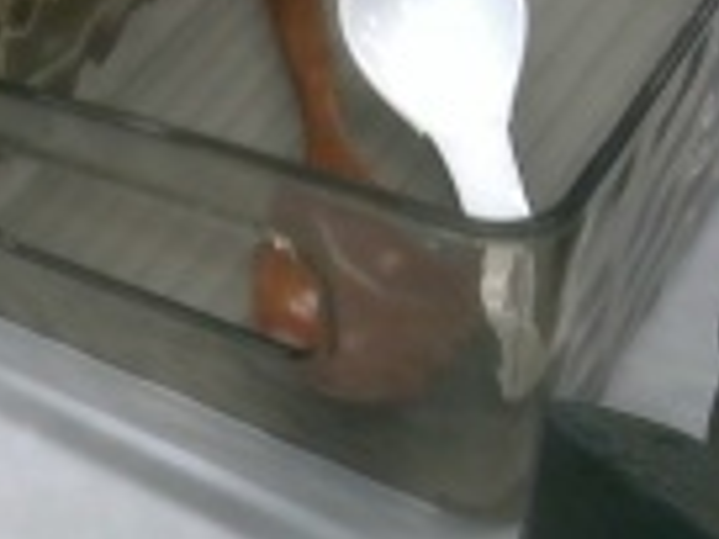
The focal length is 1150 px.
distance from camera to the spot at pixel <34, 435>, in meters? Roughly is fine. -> It's 0.24m away.
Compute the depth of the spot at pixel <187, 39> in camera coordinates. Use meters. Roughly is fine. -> 0.33m from the camera.
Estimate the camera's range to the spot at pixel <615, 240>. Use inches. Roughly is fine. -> 8in, roughly.
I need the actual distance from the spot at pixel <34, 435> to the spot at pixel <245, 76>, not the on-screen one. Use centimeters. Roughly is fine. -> They're about 12cm apart.
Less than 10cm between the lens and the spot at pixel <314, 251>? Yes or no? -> no
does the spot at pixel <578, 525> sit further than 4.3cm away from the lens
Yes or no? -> yes
